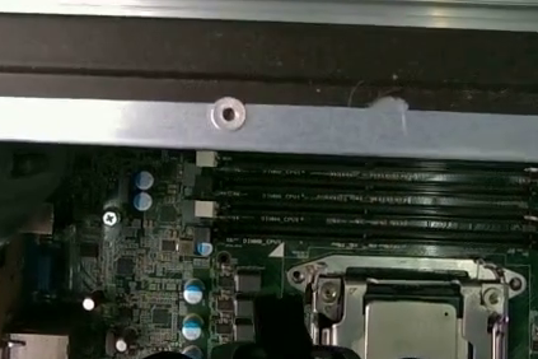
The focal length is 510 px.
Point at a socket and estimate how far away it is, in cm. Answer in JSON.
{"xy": [407, 313], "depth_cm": 20.7}
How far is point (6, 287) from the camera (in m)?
0.191
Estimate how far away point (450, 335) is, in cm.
20.7
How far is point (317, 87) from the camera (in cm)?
7.2
